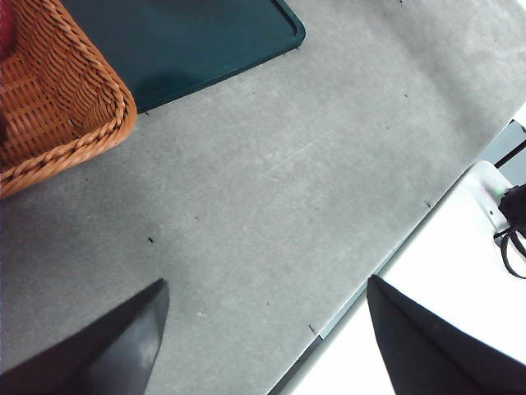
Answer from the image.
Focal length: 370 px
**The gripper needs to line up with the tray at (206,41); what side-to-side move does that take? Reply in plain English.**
For the fingers to line up with the tray at (206,41), the hand should shift 69 mm to the left.

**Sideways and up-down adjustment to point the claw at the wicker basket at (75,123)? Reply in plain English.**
For the TCP to aim directly at the wicker basket at (75,123), the required in-plane correction is 160 mm to the left and 20 mm up.

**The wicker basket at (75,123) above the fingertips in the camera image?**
Yes.

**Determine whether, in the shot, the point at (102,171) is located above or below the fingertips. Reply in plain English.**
The point at (102,171) appears above the fingertips in the shot.

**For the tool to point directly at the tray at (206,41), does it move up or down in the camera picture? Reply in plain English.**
Pointing the TCP at the tray at (206,41) means moving it in the image up.

